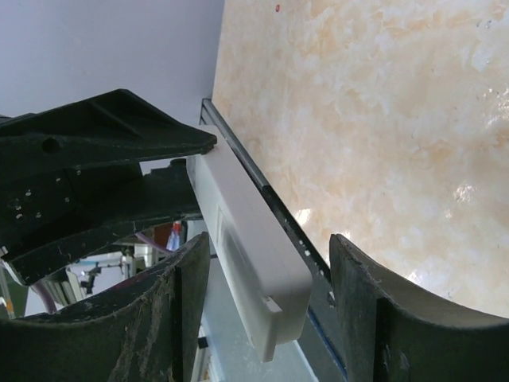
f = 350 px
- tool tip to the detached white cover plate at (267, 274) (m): 0.03
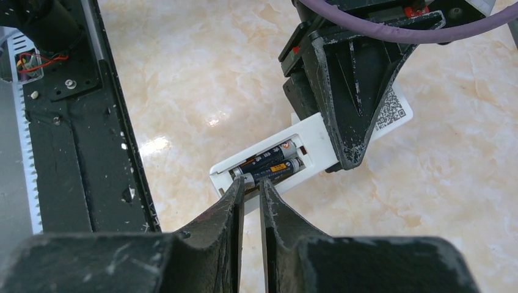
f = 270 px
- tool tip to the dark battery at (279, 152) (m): 0.03
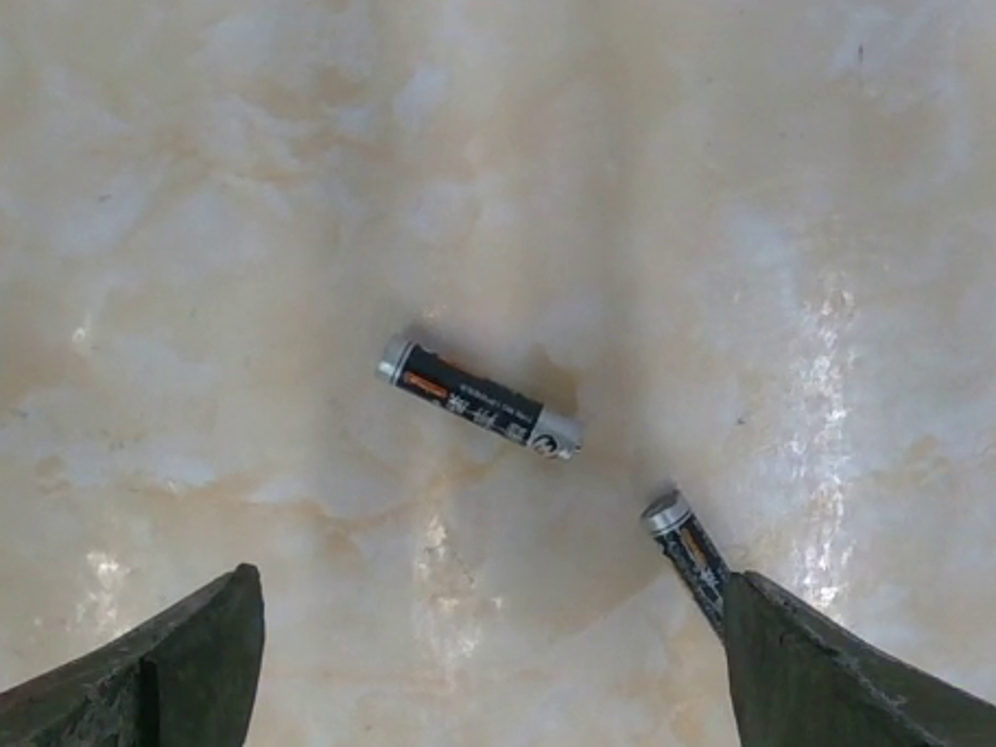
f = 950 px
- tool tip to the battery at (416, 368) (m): 0.06
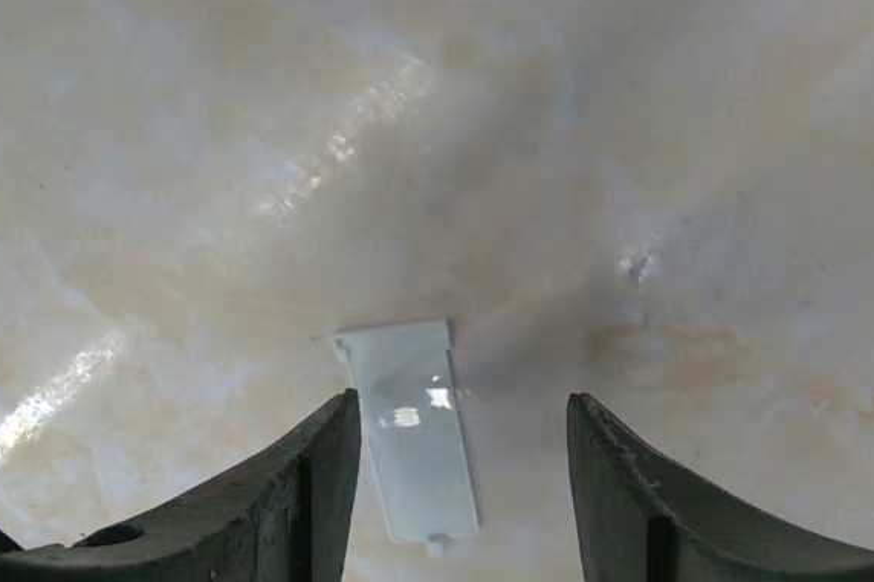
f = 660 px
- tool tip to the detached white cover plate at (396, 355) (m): 0.02
